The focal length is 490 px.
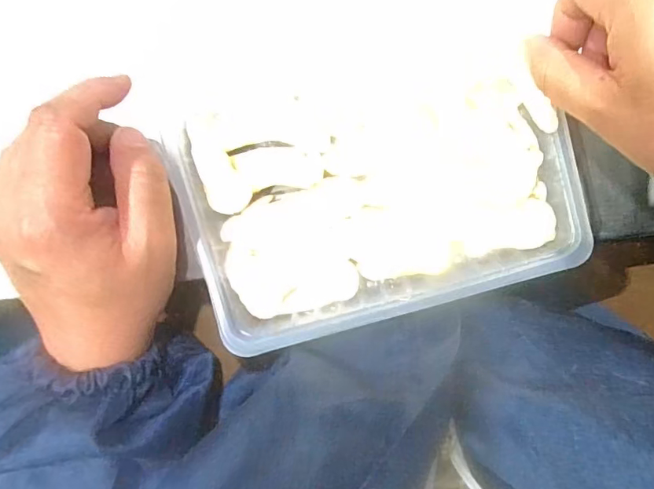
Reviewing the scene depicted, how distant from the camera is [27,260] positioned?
0.230m

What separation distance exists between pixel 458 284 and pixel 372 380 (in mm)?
76

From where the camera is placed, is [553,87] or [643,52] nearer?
[643,52]

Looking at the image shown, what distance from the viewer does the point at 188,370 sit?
31.4 centimetres

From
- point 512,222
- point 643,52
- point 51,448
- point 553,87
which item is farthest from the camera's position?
point 512,222

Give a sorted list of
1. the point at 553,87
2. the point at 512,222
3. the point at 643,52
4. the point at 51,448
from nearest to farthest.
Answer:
the point at 643,52
the point at 553,87
the point at 51,448
the point at 512,222

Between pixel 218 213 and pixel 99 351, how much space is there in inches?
3.52

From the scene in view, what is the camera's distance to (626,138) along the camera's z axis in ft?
0.588

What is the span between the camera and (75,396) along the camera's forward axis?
0.848 ft

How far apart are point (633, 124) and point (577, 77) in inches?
1.35

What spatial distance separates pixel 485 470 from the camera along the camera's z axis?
17.6cm

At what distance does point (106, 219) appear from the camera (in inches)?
9.38

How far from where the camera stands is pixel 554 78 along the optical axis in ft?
0.677

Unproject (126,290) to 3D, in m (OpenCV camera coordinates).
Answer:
(-0.094, 0.022, 0.248)

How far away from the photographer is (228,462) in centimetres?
21.3

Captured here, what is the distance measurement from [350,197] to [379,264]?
0.042 metres

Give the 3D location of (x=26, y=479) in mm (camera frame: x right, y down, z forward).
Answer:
(-142, 112, 258)

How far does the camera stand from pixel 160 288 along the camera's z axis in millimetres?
263

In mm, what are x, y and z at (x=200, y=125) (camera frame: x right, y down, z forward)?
(-66, -64, 270)

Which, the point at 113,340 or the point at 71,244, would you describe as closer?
the point at 71,244

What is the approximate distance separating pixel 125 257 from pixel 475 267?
0.178m

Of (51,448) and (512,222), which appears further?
(512,222)

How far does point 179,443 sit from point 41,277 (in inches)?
4.35
